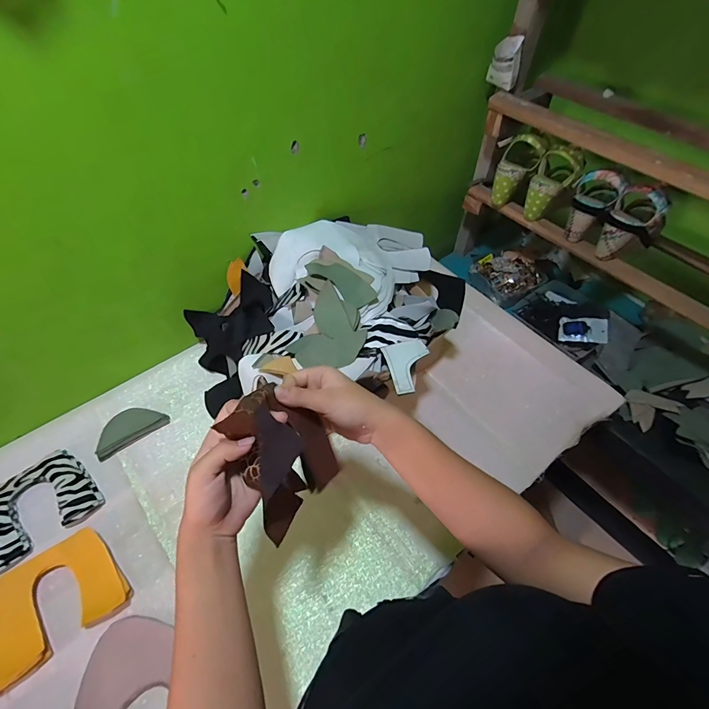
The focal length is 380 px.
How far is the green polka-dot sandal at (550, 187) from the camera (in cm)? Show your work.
Endpoints: (581, 153), (523, 214)
Actual size ≈ 18.0 cm
Size in pixels = √((581 − 523)² + (214 − 153)²) = 84 px
Distance from the camera = focal length × actual size ÷ size in pixels = 380 × 18.0 ÷ 84 = 81.4 cm
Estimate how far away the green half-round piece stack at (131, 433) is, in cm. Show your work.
Endpoints: (96, 456), (166, 414)
Actual size ≈ 14.2 cm
Size in pixels = √((166 − 96)² + (456 − 414)²) = 82 px
Distance from the camera = focal length × actual size ÷ size in pixels = 380 × 14.2 ÷ 82 = 65.8 cm
